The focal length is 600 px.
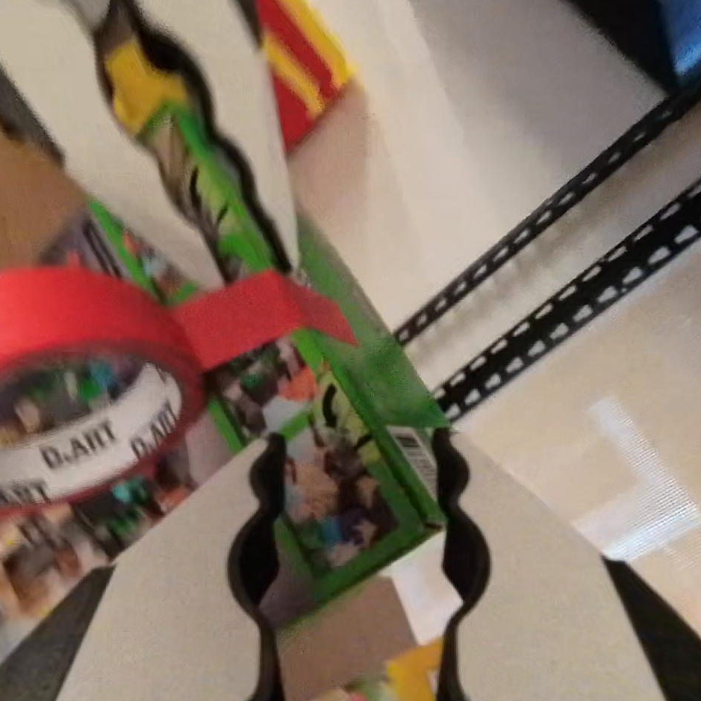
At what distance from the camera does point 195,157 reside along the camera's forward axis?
0.237 meters

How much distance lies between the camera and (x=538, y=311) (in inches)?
26.90

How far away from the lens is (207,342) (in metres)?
0.205

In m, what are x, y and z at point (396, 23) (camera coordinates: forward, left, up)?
(1.096, -0.076, 0.487)

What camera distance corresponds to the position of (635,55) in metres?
0.751

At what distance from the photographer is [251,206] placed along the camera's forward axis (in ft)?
0.721

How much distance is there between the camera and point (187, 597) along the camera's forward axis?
0.082 m

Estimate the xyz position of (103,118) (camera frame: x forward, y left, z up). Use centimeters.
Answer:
(19.7, 7.1, 6.2)

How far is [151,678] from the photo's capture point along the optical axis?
68 mm

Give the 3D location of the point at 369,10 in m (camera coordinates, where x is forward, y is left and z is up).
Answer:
(1.155, -0.035, 0.531)

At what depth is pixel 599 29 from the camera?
0.794m

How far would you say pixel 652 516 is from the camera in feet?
1.811
